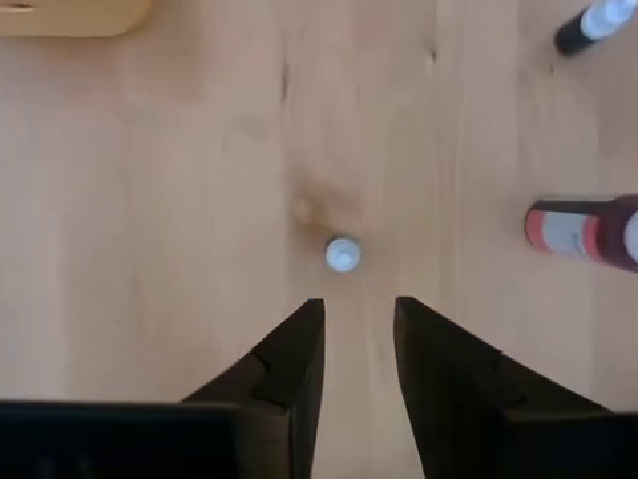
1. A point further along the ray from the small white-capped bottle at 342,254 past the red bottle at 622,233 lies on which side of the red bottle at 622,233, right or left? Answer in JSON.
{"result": "right"}
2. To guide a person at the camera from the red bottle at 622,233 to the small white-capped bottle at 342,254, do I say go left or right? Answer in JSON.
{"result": "left"}
